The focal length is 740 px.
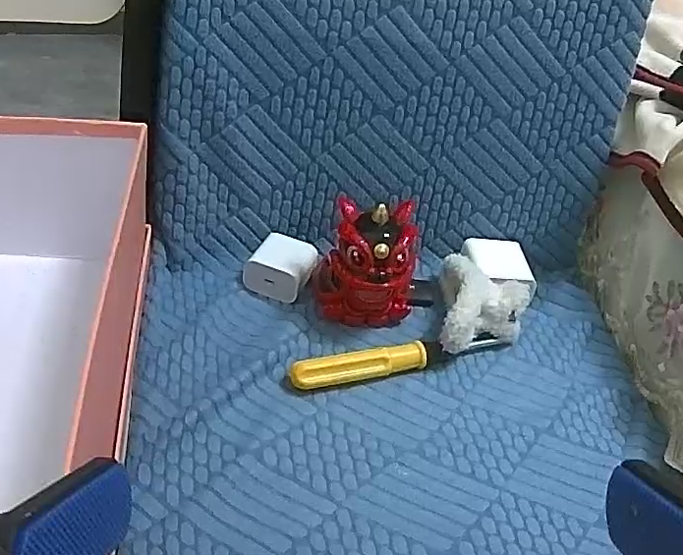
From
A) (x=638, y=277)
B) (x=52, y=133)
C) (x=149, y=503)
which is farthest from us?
(x=638, y=277)

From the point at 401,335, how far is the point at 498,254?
0.378ft

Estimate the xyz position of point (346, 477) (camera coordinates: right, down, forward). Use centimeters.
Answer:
(0.2, 11.7, 42.2)

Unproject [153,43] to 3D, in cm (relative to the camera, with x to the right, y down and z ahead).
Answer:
(-12.6, -15.6, 46.5)

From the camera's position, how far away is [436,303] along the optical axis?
22.29 inches

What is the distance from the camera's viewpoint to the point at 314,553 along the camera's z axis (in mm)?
376

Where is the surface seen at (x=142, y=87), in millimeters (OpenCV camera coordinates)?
(-135, -129, 478)

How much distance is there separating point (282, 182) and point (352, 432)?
0.199 metres

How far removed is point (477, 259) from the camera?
1.877ft

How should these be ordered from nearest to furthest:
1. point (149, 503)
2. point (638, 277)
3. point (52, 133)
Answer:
point (149, 503) → point (52, 133) → point (638, 277)

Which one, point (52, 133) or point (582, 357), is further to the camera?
point (582, 357)

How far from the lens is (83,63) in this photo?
69.17 inches

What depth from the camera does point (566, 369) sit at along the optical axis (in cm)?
52.4

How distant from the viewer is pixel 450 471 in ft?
1.428

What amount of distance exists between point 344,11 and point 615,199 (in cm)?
26.7

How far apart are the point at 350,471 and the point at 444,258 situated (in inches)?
9.27

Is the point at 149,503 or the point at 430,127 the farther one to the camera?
the point at 430,127

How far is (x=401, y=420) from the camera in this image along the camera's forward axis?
46.4 cm

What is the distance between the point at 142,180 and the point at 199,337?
0.112 m

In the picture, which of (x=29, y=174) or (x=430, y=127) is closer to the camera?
(x=29, y=174)

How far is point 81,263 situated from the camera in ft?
1.753

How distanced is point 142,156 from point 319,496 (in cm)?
24.2

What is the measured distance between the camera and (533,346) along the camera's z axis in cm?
54.2
